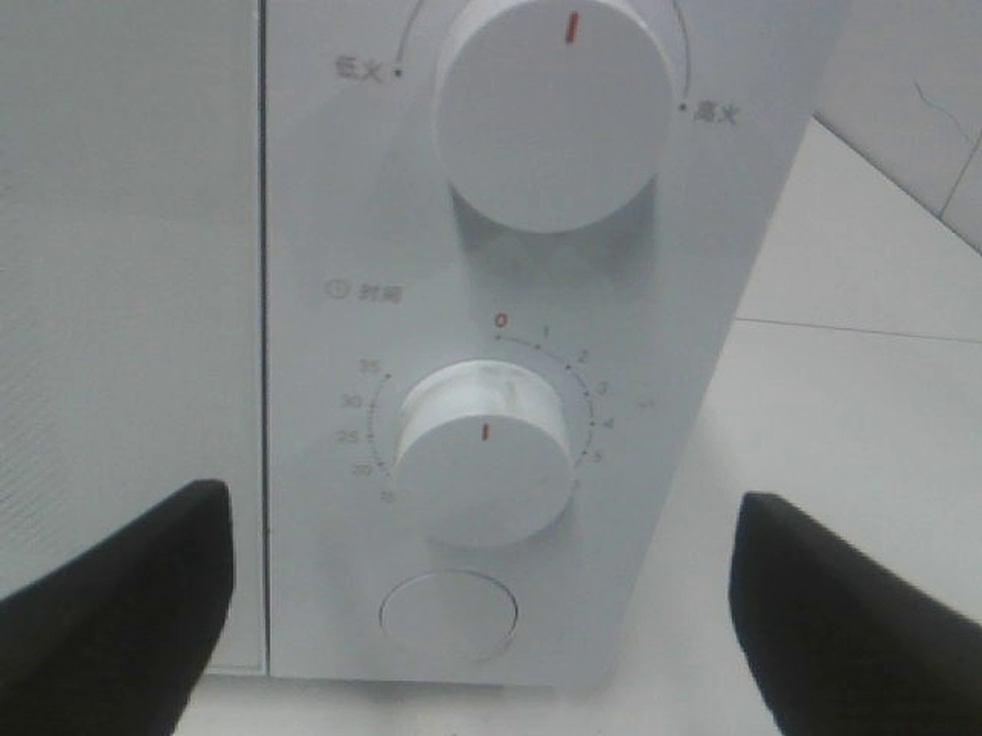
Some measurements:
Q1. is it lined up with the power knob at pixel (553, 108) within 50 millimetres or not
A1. No.

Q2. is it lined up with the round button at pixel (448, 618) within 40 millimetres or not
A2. No.

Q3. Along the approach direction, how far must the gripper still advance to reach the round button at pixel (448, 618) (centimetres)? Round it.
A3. About 5 centimetres.

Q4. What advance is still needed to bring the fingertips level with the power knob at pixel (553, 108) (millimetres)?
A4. About 18 millimetres.

